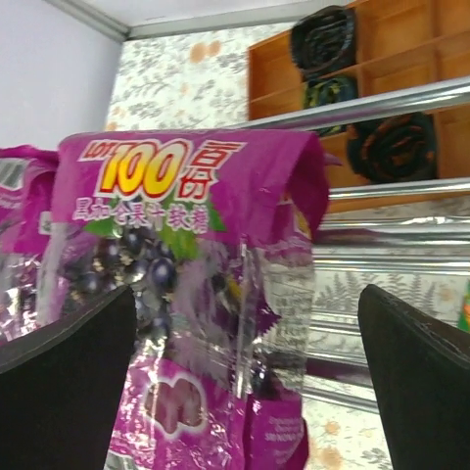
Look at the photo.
If the arm reached for the image centre instead of the barcode at pixel (7, 170), which way would it need to shift to reach the barcode at pixel (7, 170), right or left? left
Which side, left or right, should the arm veer to deliberately nudge the barcode at pixel (7, 170)? left
